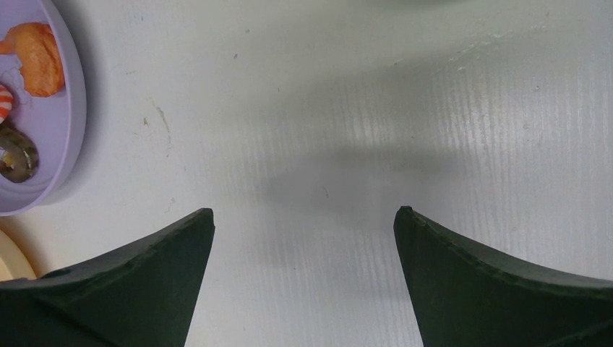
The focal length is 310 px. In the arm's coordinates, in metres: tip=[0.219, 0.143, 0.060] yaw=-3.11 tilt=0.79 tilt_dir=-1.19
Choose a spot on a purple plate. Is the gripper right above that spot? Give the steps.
Purple plate: at (48, 117)
Spot straight below the gripper: (329, 195)
Error right in the picture ≈ -0.233 m
Error up in the picture ≈ 0.050 m
Picture right, in the arm's axes = (cos(yaw), sin(yaw)) = (cos(-3.11), sin(-3.11)) = (-1.000, -0.032)
Picture up, in the arm's axes = (-sin(yaw), cos(yaw)) = (0.032, -1.000)
Move = error right × picture right + error up × picture up = -0.233 × (-1.000, -0.032) + 0.050 × (0.032, -1.000) = (0.235, -0.043) m
New position = tip + move = (0.219, 0.143) + (0.235, -0.043) = (0.454, 0.100) m
Distance to move = √(0.235² + (-0.043)²) = 0.239 m
Lined up (within 0.02 m)? 0.239 ≥ 0.02, so no
